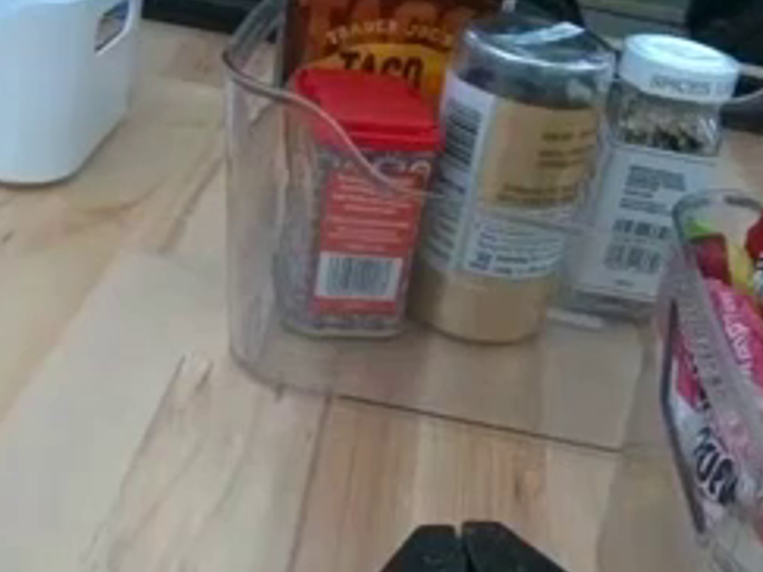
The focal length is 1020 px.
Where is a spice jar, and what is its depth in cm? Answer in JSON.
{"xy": [529, 80], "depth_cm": 34.6}
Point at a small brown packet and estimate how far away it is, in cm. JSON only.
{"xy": [381, 17], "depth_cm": 38.3}
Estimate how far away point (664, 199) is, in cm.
39.8
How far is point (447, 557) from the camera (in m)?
0.095
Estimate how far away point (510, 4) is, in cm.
38.3
